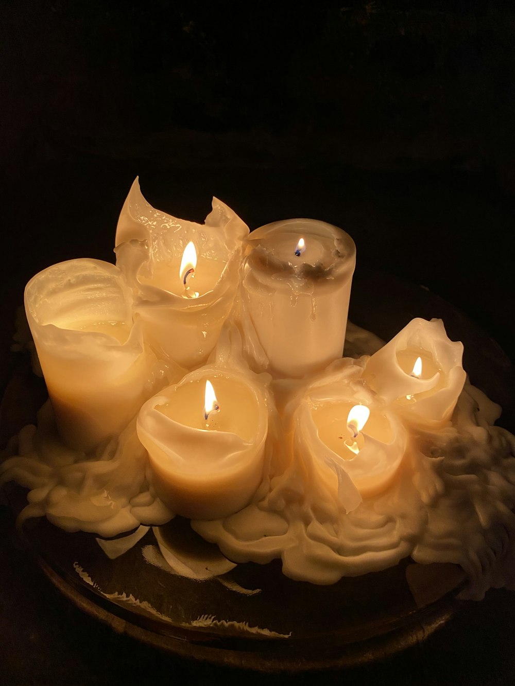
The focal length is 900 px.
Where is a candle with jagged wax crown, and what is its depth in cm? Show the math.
Position in the image: (180, 275)
Edge pixels: (136, 179), (196, 366)
Size in the image = √((196 − 136)² + (366 − 179)²) = 196 px
Physical size ≈ 12.1 cm
Distance = focal length × physical size / size in the image = 900 × 12.1 / 196 = 55.6 cm
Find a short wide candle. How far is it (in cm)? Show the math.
Position in the image: (296, 296)
Edge pixels: (288, 376), (305, 218)
Size in the image = √((305 − 288)² + (376 − 218)²) = 159 px
Physical size ≈ 9.2 cm
Distance = focal length × physical size / size in the image = 900 × 9.2 / 159 = 52.1 cm
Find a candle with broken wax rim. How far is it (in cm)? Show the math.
Position in the image: (206, 442)
Edge pixels: (196, 519), (216, 368)
Size in the image = √((216 − 196)² + (519 − 368)²) = 152 px
Physical size ≈ 8.5 cm
Distance = focal length × physical size / size in the image = 900 × 8.5 / 152 = 50.3 cm
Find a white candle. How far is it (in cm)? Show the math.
Position in the image: (86, 348)
Edge pixels: (71, 261), (103, 439)
Size in the image = √((103 − 71)² + (439 − 261)²) = 181 px
Physical size ≈ 10.8 cm
Distance = focal length × physical size / size in the image = 900 × 10.8 / 181 = 53.7 cm
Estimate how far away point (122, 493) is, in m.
0.528
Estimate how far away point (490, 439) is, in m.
0.552
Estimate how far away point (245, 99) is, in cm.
67.0
